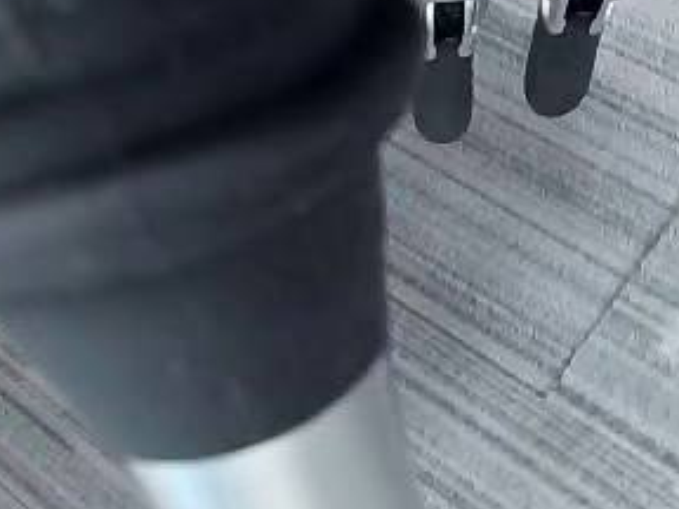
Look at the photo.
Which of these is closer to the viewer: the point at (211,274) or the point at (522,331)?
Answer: point at (211,274)
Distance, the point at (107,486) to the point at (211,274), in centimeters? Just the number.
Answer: 78.5
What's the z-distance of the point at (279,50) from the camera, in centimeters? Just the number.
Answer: 4.5
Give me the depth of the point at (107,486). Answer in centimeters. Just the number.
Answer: 75.2
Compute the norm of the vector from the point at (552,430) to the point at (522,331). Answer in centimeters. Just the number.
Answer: 8.5
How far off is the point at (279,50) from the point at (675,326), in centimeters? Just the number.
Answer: 57.1
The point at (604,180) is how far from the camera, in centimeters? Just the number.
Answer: 56.5
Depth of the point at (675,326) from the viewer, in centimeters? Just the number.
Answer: 54.9
